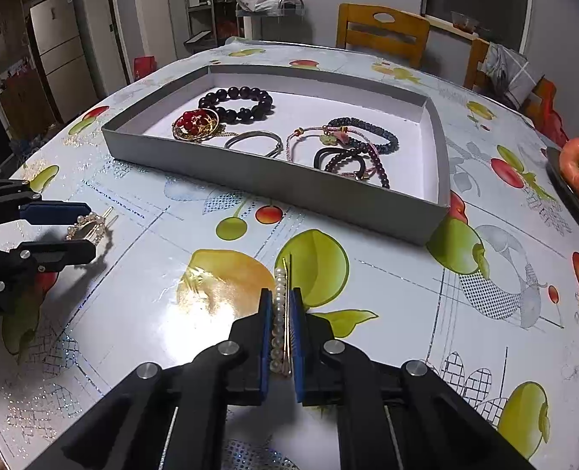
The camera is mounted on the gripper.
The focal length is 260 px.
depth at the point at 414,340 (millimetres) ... 118
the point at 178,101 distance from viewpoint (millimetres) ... 279
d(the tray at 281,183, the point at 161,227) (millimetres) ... 86
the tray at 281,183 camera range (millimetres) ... 160
